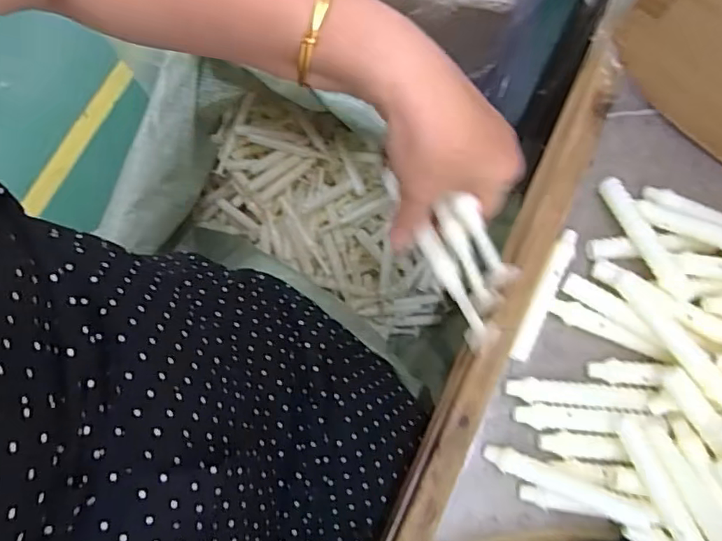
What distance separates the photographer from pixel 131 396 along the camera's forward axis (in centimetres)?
27.5

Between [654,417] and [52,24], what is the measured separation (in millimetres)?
1138

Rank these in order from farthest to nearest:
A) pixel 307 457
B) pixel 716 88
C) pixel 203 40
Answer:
1. pixel 307 457
2. pixel 716 88
3. pixel 203 40

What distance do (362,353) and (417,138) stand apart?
0.850 ft

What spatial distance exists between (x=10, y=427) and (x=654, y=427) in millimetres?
326

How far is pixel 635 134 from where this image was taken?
39.5cm

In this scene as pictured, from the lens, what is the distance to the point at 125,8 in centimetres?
28.2

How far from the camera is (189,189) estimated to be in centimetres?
66.5

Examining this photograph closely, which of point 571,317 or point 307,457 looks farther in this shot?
point 307,457

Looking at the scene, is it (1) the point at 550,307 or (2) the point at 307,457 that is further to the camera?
(2) the point at 307,457

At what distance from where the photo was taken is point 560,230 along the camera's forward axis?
1.184ft

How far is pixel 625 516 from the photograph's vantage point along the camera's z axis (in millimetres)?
302

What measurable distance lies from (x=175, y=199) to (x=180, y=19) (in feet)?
1.33

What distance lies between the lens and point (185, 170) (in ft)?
2.15

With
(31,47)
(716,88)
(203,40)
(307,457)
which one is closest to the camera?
(203,40)

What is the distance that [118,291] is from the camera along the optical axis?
298mm

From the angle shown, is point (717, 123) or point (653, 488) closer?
point (653, 488)

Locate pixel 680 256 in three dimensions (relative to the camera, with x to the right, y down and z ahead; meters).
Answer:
(0.202, -0.009, 0.348)

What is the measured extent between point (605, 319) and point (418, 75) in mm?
202

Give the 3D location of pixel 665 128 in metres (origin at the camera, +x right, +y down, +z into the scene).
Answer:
(0.220, -0.102, 0.396)

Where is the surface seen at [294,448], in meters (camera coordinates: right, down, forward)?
(-0.049, 0.131, 0.404)

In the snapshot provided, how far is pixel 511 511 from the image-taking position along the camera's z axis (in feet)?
1.10

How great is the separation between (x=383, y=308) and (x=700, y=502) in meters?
0.55
